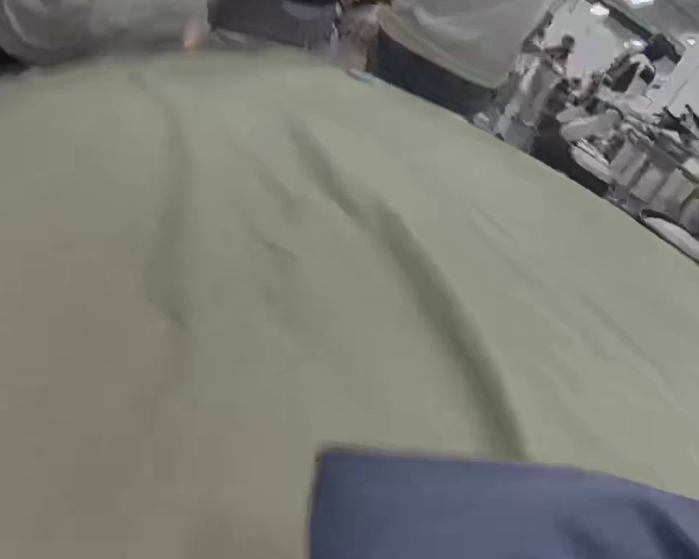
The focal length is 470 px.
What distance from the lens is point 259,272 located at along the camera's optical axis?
0.217 metres

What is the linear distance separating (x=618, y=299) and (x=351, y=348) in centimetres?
30.2

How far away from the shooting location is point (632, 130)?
11.046 ft

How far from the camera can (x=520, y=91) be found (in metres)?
5.663

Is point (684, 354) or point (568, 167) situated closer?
point (684, 354)

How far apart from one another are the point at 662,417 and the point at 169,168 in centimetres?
34.1

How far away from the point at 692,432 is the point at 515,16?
1139mm

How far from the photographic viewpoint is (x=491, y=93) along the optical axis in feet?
3.973

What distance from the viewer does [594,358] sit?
263mm

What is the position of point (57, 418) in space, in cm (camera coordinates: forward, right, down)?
(12.5, -9.2, 3.4)

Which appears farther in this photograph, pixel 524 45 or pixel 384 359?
pixel 524 45

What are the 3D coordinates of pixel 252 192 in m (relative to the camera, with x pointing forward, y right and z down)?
(0.285, -0.060, -0.054)

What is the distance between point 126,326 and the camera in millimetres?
166

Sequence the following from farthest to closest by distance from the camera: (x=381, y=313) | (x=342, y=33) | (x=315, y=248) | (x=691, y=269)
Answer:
(x=342, y=33) → (x=691, y=269) → (x=315, y=248) → (x=381, y=313)

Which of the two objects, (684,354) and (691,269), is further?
(691,269)

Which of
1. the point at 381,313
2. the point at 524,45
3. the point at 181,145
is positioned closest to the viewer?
the point at 381,313

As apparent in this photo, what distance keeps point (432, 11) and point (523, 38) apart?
0.236m

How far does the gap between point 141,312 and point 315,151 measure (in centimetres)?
24.4

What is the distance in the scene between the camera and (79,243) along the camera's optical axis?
0.650ft

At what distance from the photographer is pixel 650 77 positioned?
9.453ft

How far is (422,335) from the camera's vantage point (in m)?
0.218

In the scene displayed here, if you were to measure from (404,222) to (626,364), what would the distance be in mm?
182

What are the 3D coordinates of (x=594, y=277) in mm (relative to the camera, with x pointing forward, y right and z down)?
(397, 224, -11)
